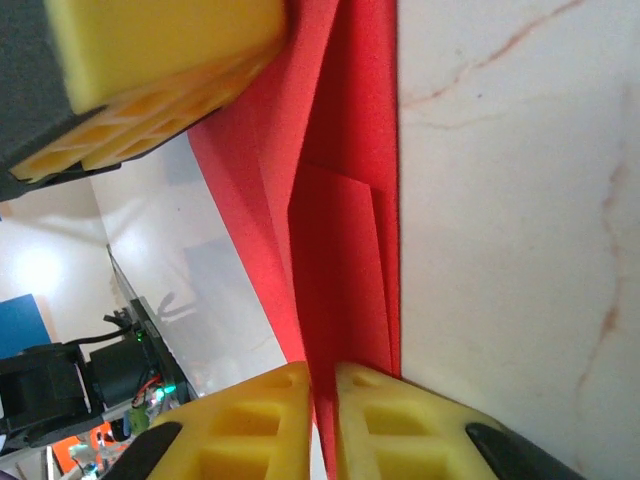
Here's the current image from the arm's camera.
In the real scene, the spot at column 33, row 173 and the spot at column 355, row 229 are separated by 6.0 centimeters, point to point.
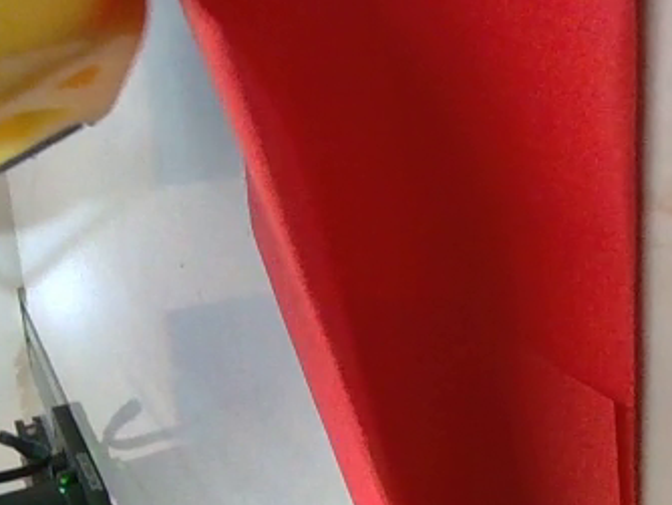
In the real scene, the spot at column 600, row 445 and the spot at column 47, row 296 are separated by 50.7 centimeters, point to point.
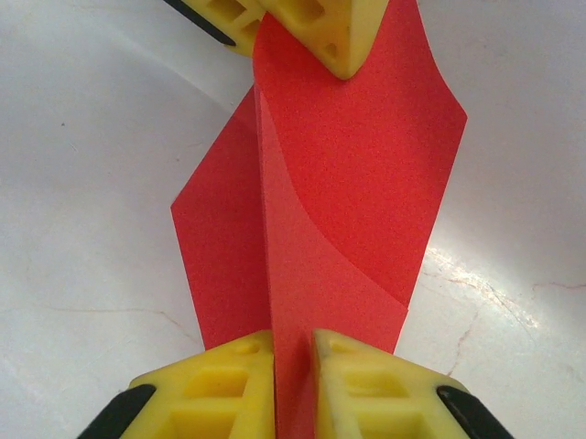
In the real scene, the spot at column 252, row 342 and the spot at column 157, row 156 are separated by 10.1 centimeters, point to point.
